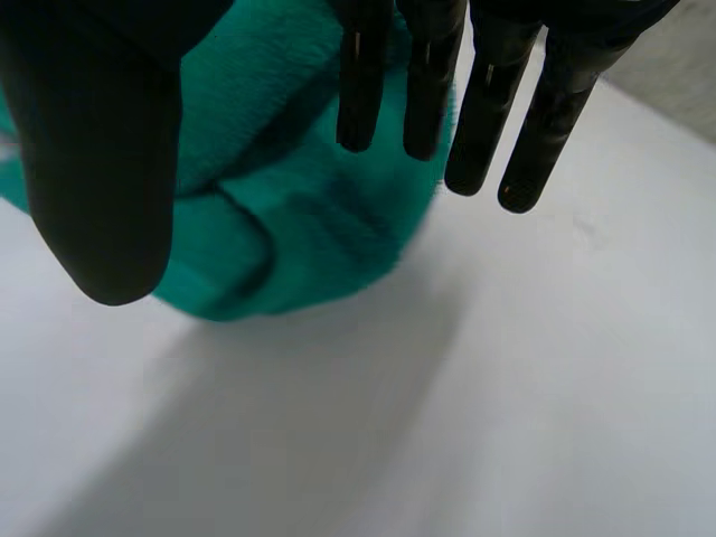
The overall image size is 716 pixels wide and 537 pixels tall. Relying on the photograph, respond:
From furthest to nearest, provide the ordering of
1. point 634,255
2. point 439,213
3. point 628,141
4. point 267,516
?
point 628,141 > point 634,255 > point 439,213 > point 267,516

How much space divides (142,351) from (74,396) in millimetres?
25

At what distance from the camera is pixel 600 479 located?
19.1 centimetres

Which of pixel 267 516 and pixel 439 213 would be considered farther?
pixel 439 213

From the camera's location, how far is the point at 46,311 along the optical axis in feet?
0.521

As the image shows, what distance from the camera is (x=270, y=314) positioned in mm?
188

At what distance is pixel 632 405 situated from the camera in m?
0.225

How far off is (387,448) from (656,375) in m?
0.174

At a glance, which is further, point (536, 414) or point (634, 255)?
point (634, 255)

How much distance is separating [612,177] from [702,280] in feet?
0.370

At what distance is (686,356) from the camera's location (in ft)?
0.868

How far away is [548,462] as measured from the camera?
0.619 ft

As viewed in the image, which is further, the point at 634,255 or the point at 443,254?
the point at 634,255

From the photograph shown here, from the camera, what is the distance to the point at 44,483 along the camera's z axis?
129 mm

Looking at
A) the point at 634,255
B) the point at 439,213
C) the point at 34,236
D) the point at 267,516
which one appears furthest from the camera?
the point at 634,255

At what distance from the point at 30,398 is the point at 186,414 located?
0.159ft

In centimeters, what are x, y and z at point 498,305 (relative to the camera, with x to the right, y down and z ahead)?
(7.8, 2.2, 23.8)

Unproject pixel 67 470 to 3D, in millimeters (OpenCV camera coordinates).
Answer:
(-87, 63, 133)

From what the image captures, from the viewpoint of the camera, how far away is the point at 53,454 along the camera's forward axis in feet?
0.440

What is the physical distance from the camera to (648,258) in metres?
0.321

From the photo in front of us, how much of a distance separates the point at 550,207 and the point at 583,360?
130mm

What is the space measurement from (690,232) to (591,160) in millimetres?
102

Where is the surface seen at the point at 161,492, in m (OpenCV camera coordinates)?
(-0.061, 0.072, 0.137)
